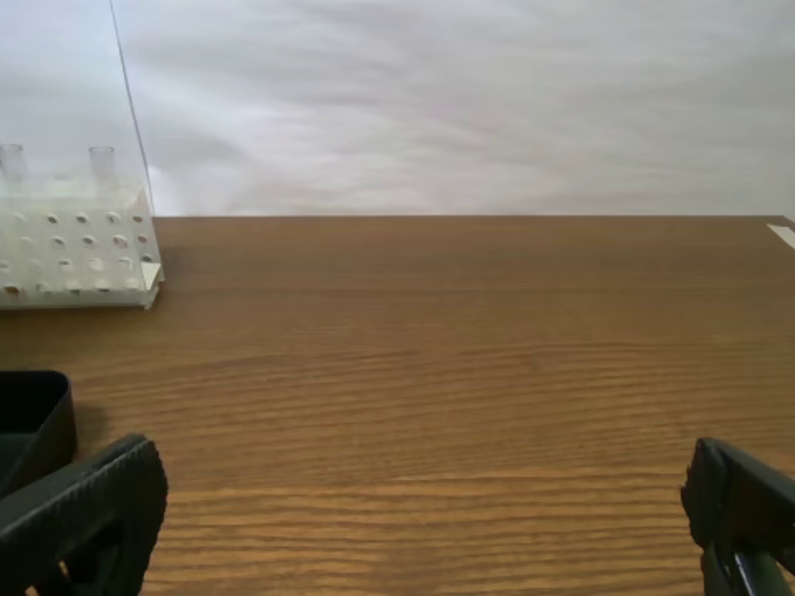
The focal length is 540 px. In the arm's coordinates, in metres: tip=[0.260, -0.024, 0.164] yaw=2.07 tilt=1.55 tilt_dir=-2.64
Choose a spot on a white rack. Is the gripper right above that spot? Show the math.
White rack: pixel (30, 257)
Where the gripper would land: below the picture
Offset right in the picture ≈ -0.298 m
Offset up in the picture ≈ 0.296 m
Picture right, in the arm's axes = (cos(yaw), sin(yaw)) = (cos(2.07), sin(2.07)) = (-0.479, 0.878)
Picture up, in the arm's axes = (-sin(yaw), cos(yaw)) = (-0.878, -0.479)
Move = offset right * picture right + offset up * picture up = -0.298 * (-0.479, 0.878) + 0.296 * (-0.878, -0.479) = (-0.117, -0.403) m
Target = tip + move = (0.260, -0.024) + (-0.117, -0.403) = (0.143, -0.427) m
Distance to move = sqrt((-0.117)^2 + (-0.403)^2) = 0.420 m
Lined up (within 0.02 m)? 0.420 >= 0.02, so no
